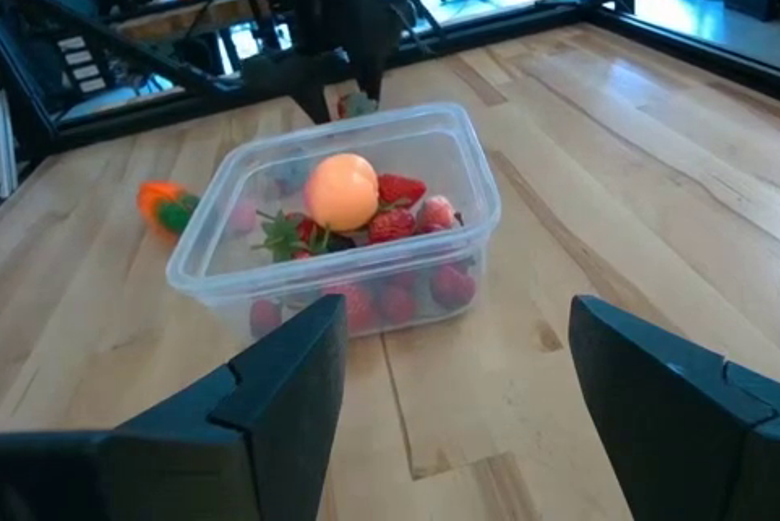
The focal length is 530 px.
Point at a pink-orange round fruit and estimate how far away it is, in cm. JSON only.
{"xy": [339, 195], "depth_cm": 29.8}
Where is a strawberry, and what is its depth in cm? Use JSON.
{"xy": [401, 190], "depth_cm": 31.8}
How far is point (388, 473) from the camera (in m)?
0.222
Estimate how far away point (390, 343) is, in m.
0.286
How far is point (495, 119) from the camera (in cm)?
50.6
